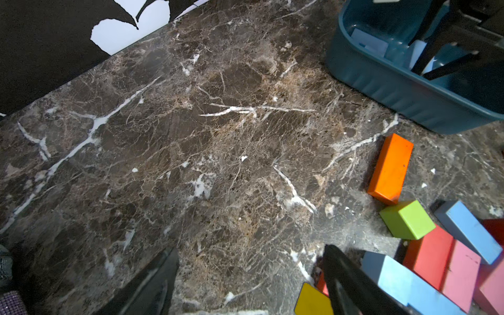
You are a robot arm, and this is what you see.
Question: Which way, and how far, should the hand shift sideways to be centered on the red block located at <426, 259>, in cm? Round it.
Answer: Right 19 centimetres

